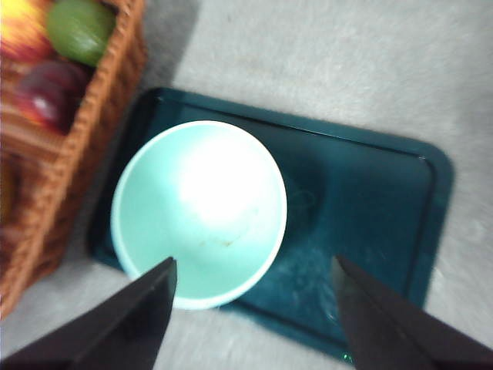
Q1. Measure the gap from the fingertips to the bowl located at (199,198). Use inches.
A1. The bowl is 7 in away.

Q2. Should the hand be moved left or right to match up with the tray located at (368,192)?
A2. Looks like right.

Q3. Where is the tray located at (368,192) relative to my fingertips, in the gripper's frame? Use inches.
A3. The TCP reaches the tray located at (368,192) after a tool-frame translation of 3 in right, 1 in down and 5 in forward.

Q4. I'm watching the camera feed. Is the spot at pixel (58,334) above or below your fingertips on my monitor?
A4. In the 2D image, the spot at pixel (58,334) is below the fingertips.

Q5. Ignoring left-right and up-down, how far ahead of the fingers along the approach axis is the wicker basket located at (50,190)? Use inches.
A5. 5 in.

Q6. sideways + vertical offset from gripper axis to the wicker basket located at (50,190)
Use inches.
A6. It's 6 in left and 1 in down in the gripper's frame.

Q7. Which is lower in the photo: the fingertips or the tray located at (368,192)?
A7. The fingertips are lower in the photo.

